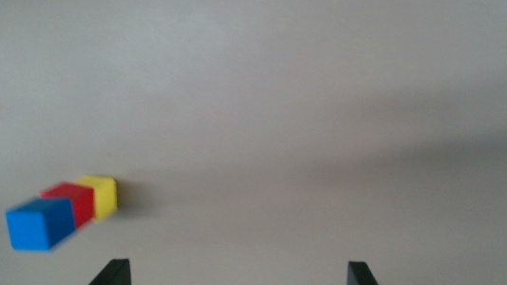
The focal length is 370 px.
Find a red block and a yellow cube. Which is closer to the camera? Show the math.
Red block: pixel (80, 196), depth ≈ 48.2 cm
Yellow cube: pixel (104, 184), depth ≈ 53.1 cm
Comparison: 48.2 < 53.1
Answer: red block
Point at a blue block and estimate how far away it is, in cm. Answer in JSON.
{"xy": [40, 222], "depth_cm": 41.9}
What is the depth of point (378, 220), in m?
0.511
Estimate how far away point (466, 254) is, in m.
0.504
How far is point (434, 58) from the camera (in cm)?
45.4
